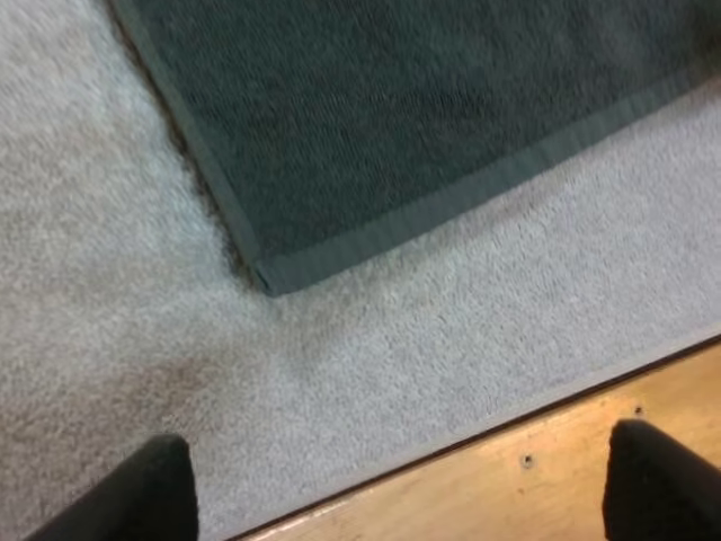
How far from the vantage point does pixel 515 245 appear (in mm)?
315

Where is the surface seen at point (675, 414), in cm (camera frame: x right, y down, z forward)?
(15.1, 6.6, 34.9)

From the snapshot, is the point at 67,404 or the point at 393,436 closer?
the point at 67,404

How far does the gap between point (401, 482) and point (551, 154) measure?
0.164 meters

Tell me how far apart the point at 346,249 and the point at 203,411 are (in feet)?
0.273

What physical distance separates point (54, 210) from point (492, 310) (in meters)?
0.182

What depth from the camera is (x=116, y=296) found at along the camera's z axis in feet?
0.800

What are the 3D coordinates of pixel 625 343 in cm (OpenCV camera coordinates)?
(12.4, 3.0, 34.1)

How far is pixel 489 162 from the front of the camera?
0.308 metres

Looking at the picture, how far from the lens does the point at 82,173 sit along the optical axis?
239 millimetres

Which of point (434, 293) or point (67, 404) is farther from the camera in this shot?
point (434, 293)

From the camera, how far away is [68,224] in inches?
9.36

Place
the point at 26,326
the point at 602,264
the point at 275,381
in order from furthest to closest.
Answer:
the point at 602,264
the point at 275,381
the point at 26,326

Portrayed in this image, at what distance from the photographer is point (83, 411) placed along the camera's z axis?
23.9 centimetres

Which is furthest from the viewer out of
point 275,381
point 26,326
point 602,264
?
point 602,264

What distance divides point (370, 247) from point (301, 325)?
4.3 centimetres

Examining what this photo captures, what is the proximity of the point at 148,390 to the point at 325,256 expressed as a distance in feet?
0.271

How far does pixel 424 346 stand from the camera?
0.968ft

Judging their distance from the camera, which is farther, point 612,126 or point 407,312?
point 612,126

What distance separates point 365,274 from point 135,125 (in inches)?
4.09

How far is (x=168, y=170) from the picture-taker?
0.251m

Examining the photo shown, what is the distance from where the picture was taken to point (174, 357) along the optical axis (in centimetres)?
25.2

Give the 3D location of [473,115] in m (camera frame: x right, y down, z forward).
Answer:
(0.043, -0.074, 0.304)
